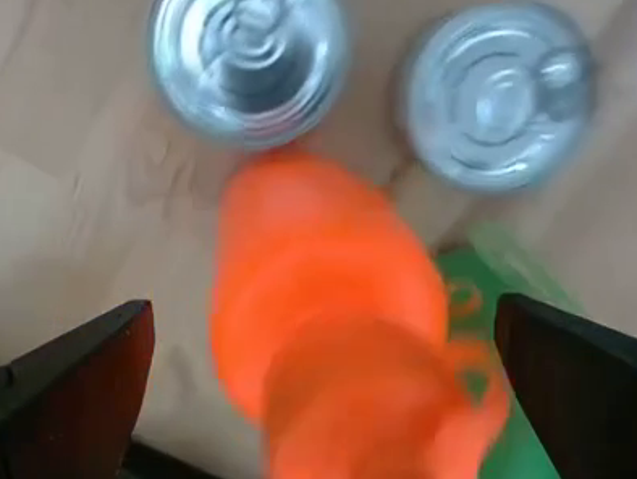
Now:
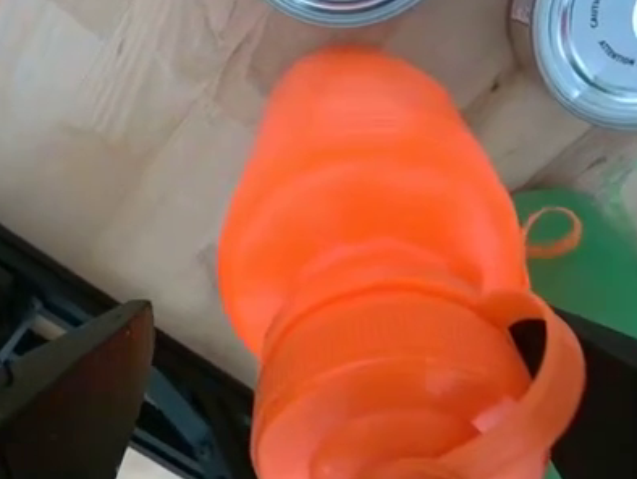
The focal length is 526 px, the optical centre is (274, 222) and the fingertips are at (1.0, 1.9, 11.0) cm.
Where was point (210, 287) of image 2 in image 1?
[183, 388]
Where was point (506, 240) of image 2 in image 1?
[433, 290]
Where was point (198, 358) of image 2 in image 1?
[175, 463]
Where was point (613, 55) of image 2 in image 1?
[474, 142]
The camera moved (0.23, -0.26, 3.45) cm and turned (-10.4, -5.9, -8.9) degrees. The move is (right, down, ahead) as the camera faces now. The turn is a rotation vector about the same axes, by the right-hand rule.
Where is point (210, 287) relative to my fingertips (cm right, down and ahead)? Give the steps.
In image 1: (183, 388)
Lens distortion: small, but the shift is too small to rely on once the turn is undone
Estimated depth: about 29.1 cm
Right of the camera = (x - centre x) * depth / focal length = (210 - 274) * 29.1 / 526 = -3.5 cm
Down from the camera = (y - centre y) * depth / focal length = (287 - 222) * 29.1 / 526 = 3.6 cm
From the fingertips = (right, down, depth) - fingertips = (-3.5, 3.6, 29.1) - (1.0, 1.9, 11.0) = (-4.5, 1.7, 18.1) cm
Would the fingertips close on that exact spot? no
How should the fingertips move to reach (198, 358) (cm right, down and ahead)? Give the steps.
In image 1: (175, 463)
Lens distortion: small, but the shift is too small to rely on once the turn is undone
Estimated depth: about 31.1 cm
Right of the camera = (x - centre x) * depth / focal length = (198 - 274) * 31.1 / 526 = -4.5 cm
Down from the camera = (y - centre y) * depth / focal length = (358 - 222) * 31.1 / 526 = 8.0 cm
From the fingertips = (right, down, depth) - fingertips = (-4.5, 8.0, 31.1) - (1.0, 1.9, 11.0) = (-5.5, 6.1, 20.1) cm
Would the fingertips close on that exact spot? no
